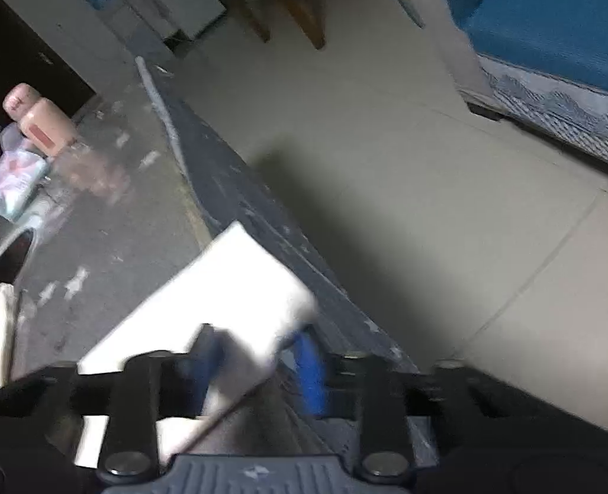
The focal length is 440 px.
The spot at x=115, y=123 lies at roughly 52.3 cm from the camera.
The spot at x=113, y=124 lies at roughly 52.3 cm from the camera.
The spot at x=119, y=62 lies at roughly 406.7 cm from the camera.
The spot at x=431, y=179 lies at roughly 109.8 cm from the camera.
